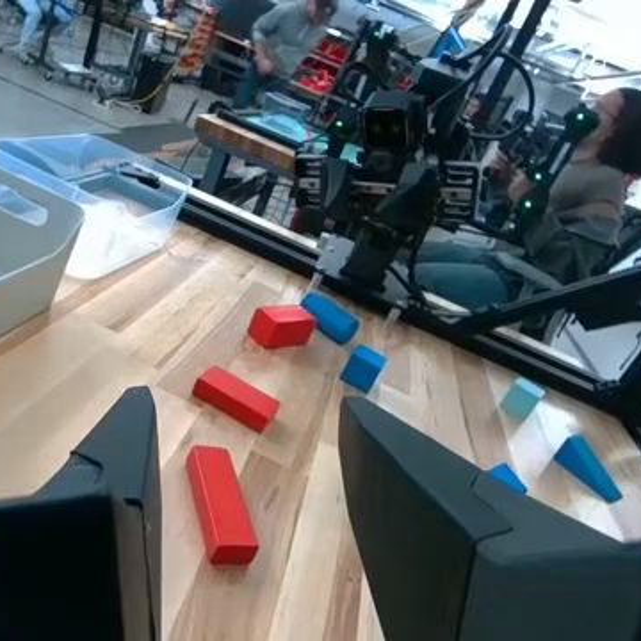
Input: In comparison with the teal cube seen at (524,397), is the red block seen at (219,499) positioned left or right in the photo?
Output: Left
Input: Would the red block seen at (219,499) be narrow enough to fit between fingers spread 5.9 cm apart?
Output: Yes
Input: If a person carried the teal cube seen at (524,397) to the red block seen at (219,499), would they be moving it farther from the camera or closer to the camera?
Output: Closer
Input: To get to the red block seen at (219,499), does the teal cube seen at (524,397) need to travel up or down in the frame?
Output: Down
